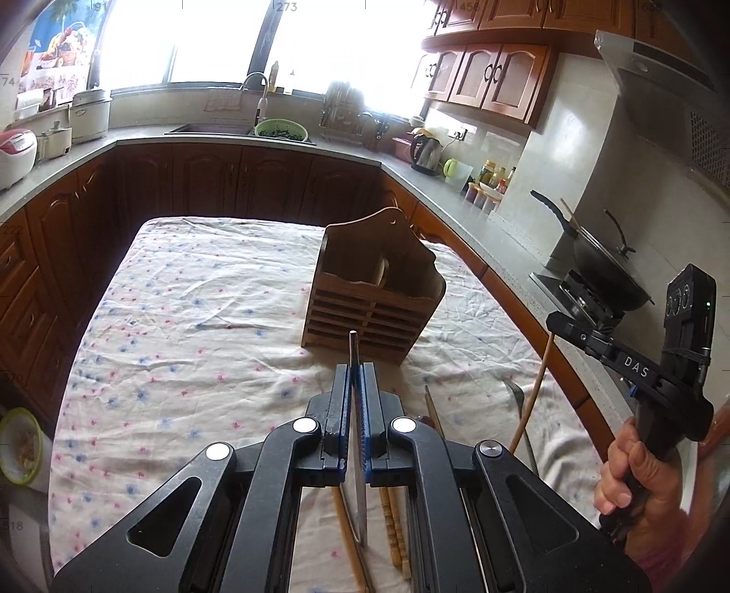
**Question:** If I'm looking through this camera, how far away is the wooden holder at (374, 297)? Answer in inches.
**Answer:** Maybe 12.2 inches.

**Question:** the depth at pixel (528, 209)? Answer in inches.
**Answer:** The depth is 34.9 inches.

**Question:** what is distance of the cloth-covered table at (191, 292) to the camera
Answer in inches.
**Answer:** That's 14.5 inches.

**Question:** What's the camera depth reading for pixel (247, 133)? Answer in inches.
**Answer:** Estimated at 51.3 inches.

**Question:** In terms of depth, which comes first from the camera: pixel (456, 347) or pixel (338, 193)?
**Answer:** Pixel (456, 347) sits closer.

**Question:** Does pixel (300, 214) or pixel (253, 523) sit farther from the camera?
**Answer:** Farther: pixel (300, 214)

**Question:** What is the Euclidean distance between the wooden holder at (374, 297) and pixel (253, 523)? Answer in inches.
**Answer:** It comes to 10.9 inches.

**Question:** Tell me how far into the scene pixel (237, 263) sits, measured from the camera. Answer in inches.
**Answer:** 17.8 inches, roughly.

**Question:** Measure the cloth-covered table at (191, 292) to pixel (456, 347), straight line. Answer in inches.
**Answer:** Straight line: 16.8 inches.

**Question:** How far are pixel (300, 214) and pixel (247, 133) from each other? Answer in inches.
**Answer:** Around 22.9 inches.

